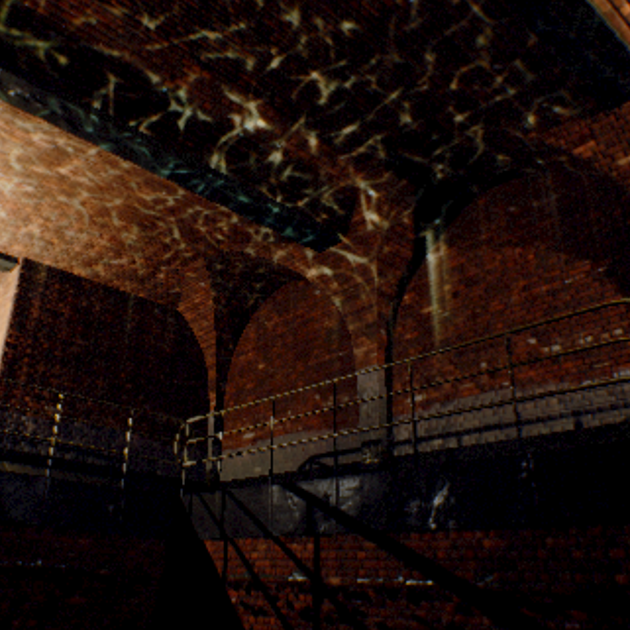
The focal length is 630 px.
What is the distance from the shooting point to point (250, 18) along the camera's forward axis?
288 inches

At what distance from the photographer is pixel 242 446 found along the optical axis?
13215 millimetres

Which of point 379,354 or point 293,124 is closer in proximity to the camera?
point 293,124

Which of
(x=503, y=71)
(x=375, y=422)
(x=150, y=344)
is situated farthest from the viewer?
(x=150, y=344)

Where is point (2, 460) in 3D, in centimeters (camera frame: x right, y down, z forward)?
(-550, 255, 1044)

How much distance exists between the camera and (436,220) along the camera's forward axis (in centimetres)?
1110

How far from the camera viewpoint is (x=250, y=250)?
1209 cm

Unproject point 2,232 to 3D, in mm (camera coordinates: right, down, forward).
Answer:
(-5919, -1556, 11217)

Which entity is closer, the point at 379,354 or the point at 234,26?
the point at 234,26

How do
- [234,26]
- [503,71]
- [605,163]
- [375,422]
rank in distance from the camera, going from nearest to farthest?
[234,26] < [503,71] < [605,163] < [375,422]

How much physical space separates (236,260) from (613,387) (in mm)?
7173

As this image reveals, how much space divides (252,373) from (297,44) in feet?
25.1

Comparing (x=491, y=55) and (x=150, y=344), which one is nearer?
(x=491, y=55)

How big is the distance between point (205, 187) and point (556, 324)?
214 inches

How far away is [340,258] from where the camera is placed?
448 inches

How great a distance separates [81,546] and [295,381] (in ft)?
17.0

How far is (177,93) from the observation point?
26.8 feet

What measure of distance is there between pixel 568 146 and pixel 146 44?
5.61 meters

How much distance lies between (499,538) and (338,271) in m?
6.05

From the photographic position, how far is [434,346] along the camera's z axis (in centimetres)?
1047

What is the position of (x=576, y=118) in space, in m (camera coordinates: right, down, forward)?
(3.28, -2.52, 8.49)

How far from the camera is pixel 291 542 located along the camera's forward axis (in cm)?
833

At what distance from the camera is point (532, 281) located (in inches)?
377
